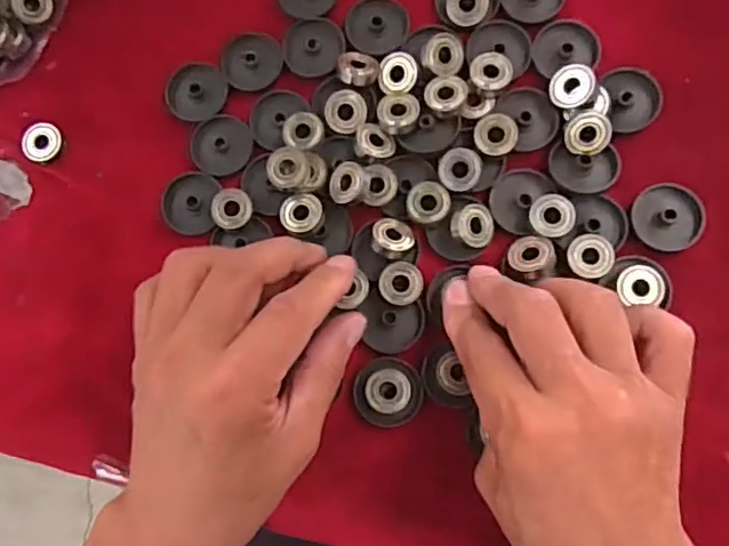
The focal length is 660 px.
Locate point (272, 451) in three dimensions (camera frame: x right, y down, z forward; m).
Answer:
(-0.037, 0.071, 0.257)

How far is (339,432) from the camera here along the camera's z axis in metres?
0.320

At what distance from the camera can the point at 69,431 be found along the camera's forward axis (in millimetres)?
324

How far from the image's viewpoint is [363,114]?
0.345 metres

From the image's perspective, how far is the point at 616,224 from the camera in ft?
1.095

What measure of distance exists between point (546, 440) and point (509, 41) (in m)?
0.211

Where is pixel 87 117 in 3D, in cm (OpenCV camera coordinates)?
(-15.3, -8.6, 36.2)

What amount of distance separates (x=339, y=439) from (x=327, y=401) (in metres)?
0.044

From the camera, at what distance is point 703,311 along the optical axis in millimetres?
324

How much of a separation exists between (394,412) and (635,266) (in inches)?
5.34

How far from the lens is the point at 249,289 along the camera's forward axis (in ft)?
0.864

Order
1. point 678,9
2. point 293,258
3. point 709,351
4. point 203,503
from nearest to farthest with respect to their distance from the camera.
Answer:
point 203,503 → point 293,258 → point 709,351 → point 678,9

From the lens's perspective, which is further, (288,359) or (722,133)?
(722,133)

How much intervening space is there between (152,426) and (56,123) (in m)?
0.192

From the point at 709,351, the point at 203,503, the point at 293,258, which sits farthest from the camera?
the point at 709,351

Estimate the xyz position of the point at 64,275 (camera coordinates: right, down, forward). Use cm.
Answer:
(-15.9, 0.2, 34.2)

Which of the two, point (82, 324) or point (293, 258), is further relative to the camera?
point (82, 324)

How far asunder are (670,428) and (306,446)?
0.146 meters

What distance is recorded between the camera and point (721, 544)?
30.8 centimetres

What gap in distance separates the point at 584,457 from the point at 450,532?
0.284 feet

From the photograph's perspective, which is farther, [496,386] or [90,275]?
[90,275]

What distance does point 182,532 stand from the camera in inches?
9.91

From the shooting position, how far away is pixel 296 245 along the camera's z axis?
0.951ft
